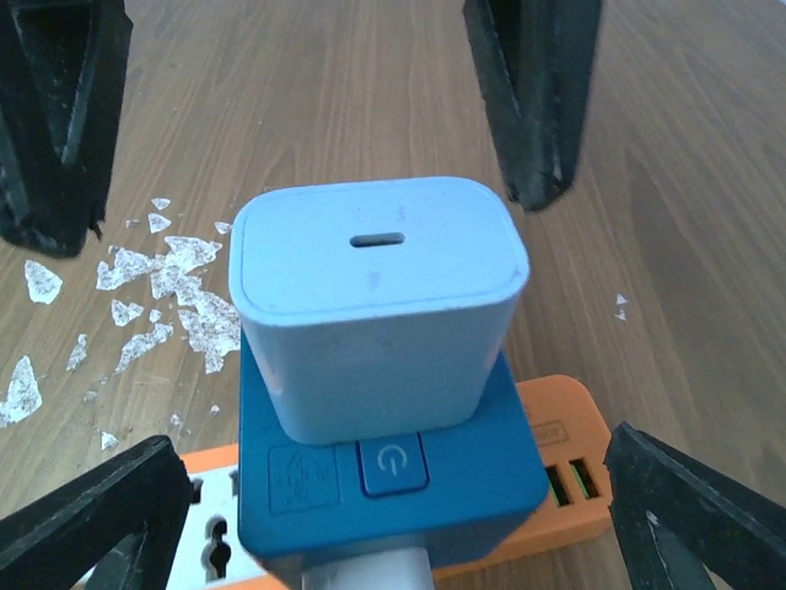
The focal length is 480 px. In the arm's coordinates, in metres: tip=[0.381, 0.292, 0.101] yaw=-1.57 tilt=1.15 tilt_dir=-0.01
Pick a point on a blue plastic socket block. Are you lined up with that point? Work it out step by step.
Blue plastic socket block: at (451, 491)
Spot straight below the gripper: (397, 462)
Gap right in the image ≈ 0.011 m
Gap up in the image ≈ -0.006 m
Image right, in the arm's axes = (cos(yaw), sin(yaw)) = (cos(-1.57), sin(-1.57)) = (0.001, -1.000)
Image up, in the arm's axes = (-sin(yaw), cos(yaw)) = (1.000, 0.001)
Move = gap right · image right + gap up · image up = 0.011 · (0.001, -1.000) + (-0.006) · (1.000, 0.001) = (-0.006, -0.011) m
New position = tip + move = (0.381, 0.292) + (-0.006, -0.011) = (0.375, 0.281) m
Length of the move = √((-0.006)² + (-0.011)²) = 0.013 m
Lined up (within 0.02 m)? 0.013 < 0.02, so yes
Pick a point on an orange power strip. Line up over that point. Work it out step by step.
Orange power strip: at (569, 427)
Spot straight below the gripper: (397, 462)
Gap right in the image ≈ 0.059 m
Gap up in the image ≈ 0.033 m
Image right, in the arm's axes = (cos(yaw), sin(yaw)) = (cos(-1.57), sin(-1.57)) = (0.001, -1.000)
Image up, in the arm's axes = (-sin(yaw), cos(yaw)) = (1.000, 0.001)
Move = gap right · image right + gap up · image up = 0.059 · (0.001, -1.000) + 0.033 · (1.000, 0.001) = (0.033, -0.059) m
New position = tip + move = (0.381, 0.292) + (0.033, -0.059) = (0.414, 0.233) m
Length of the move = √(0.033² + (-0.059)²) = 0.068 m
Already lined up (within 0.02 m)? 0.068 ≥ 0.02, so no
